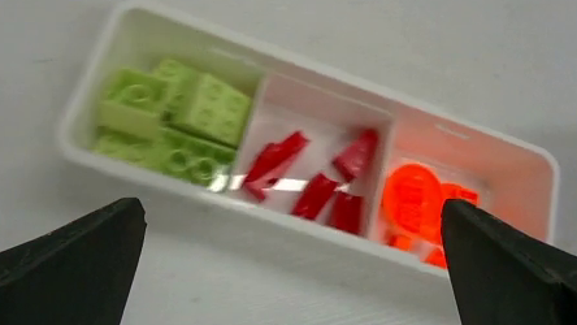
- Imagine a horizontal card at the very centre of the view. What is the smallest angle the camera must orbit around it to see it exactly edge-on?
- 70 degrees.
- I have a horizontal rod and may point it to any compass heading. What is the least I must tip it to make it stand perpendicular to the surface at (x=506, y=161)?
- 5 degrees.
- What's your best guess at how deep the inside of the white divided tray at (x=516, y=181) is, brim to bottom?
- 5.7cm.
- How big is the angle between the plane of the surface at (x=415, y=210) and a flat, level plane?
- 6 degrees.
